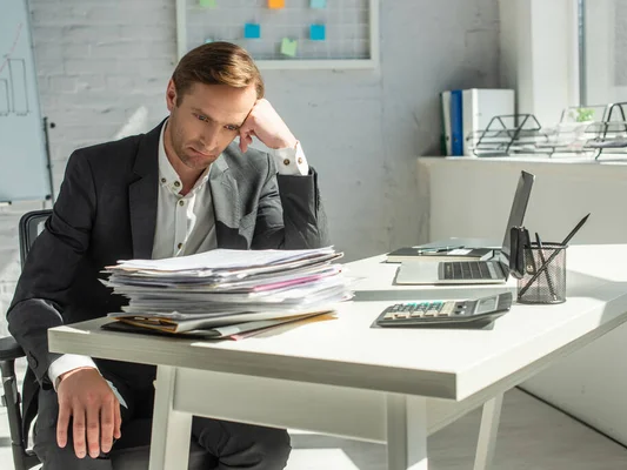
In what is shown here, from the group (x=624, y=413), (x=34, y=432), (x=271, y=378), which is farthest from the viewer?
(x=624, y=413)

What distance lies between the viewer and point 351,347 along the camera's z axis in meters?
1.16

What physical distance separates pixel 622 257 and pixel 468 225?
79.0 inches

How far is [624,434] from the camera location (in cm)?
288

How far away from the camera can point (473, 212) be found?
387 centimetres

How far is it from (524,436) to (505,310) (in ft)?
6.06

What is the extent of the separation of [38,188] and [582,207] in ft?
6.97

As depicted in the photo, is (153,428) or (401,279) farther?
(401,279)

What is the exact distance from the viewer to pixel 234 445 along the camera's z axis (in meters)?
1.62

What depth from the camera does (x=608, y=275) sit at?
1.68 metres

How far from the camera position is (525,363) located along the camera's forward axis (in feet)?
3.86

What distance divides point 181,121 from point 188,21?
2203 millimetres

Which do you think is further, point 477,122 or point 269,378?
point 477,122

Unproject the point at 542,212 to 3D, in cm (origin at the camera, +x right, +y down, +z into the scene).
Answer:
(81, -8, 328)

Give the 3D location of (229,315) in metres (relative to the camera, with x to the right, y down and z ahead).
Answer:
(-0.11, 0.11, 1.25)

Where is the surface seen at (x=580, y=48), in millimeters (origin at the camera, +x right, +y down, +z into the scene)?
(1083, -756, 3784)

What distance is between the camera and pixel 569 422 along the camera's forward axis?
3136mm

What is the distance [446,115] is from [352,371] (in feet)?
10.4

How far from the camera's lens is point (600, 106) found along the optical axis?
3.55 m

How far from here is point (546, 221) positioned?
3259mm

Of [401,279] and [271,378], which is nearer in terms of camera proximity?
[271,378]

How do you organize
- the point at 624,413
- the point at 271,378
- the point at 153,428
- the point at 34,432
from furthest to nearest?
the point at 624,413 → the point at 34,432 → the point at 153,428 → the point at 271,378

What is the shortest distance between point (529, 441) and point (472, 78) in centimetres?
189
